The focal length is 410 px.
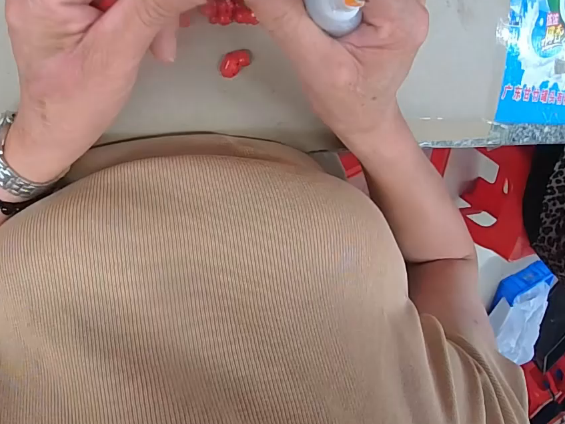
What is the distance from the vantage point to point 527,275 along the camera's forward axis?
191.3cm

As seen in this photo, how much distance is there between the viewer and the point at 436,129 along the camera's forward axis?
35.2 centimetres

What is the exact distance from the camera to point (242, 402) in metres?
0.158

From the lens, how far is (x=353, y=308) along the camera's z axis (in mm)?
205

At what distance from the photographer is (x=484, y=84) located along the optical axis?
342 millimetres

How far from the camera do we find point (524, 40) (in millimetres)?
336

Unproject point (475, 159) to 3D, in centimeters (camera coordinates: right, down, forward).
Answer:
(68.7, -15.5, 131.5)

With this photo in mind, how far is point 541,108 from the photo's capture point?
1.285 ft

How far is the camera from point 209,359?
0.547 feet

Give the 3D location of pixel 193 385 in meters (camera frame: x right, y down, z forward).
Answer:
(-0.033, 0.073, 0.157)

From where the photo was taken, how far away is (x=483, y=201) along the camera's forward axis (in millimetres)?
1397
